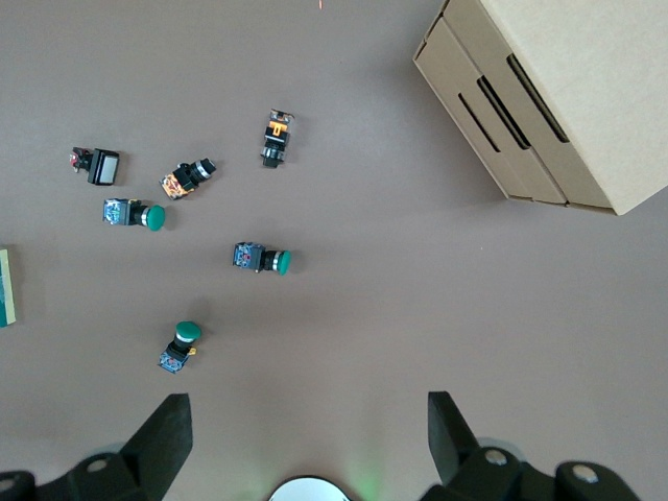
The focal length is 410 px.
fingertip line-up move for the cardboard box seen at (553, 88) = 0.188 m right and 0.173 m up.
forward end effector travel left to the cardboard box seen at (553, 88) = 0.179 m.
